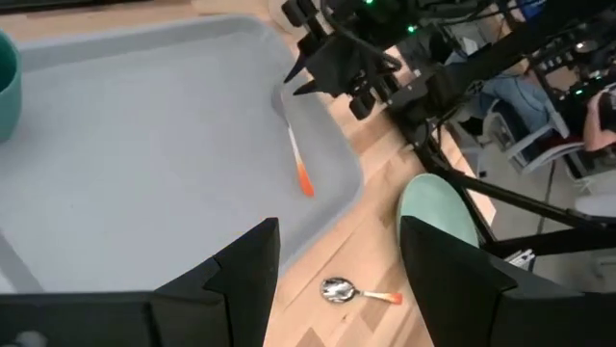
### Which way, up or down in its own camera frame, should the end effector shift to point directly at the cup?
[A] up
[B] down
[A] up

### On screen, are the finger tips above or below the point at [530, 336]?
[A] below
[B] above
[B] above

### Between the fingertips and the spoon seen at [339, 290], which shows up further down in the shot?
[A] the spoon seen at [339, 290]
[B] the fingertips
[A] the spoon seen at [339, 290]

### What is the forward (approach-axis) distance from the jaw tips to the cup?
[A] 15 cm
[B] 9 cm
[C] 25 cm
[A] 15 cm

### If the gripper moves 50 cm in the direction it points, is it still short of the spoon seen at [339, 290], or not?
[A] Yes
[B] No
[B] No

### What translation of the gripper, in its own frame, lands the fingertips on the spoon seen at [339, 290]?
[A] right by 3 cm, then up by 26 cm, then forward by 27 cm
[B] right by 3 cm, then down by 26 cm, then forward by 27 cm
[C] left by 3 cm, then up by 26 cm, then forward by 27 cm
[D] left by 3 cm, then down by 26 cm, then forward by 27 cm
[B] right by 3 cm, then down by 26 cm, then forward by 27 cm

